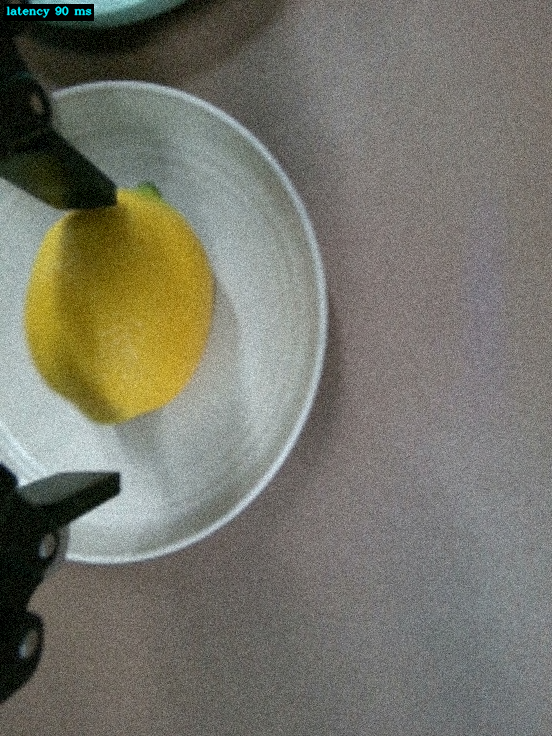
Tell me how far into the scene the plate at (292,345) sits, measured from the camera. Roughly 17.6 centimetres
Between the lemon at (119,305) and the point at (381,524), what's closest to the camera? The lemon at (119,305)
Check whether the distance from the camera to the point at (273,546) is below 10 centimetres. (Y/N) N
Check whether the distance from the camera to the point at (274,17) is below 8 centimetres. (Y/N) N
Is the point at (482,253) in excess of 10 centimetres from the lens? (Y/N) Y
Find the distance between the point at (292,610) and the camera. Roughly 18.7 centimetres
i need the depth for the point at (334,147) Roughly 18.6 centimetres
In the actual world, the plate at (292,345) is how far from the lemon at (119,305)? Roughly 6.9 centimetres
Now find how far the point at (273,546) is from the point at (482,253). Roughly 14.7 centimetres
